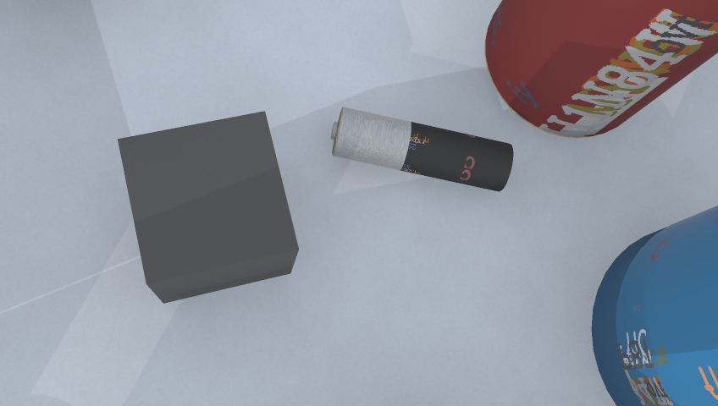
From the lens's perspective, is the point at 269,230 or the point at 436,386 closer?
the point at 269,230

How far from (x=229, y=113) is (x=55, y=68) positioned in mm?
50

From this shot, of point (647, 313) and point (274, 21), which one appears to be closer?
point (647, 313)

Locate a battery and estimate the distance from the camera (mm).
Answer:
[422, 149], 205 mm

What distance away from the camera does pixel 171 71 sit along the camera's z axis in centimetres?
21.5

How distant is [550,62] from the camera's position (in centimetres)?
19.3

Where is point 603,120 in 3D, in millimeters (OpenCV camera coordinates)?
(69, -23, 210)

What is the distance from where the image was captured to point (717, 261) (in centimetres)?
16.0

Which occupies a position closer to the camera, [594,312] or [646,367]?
[646,367]

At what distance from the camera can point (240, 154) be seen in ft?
0.577

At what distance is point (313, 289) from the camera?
0.205m

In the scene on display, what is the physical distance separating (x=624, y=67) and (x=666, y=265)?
4.9 centimetres

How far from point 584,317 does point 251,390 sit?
0.318ft

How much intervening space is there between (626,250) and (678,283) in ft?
0.152

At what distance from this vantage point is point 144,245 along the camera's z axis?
0.167 meters

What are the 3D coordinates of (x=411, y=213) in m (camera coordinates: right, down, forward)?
(0.015, 0.003, 0.215)

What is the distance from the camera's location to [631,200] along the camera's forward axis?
226mm

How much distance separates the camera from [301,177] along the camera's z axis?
213 millimetres
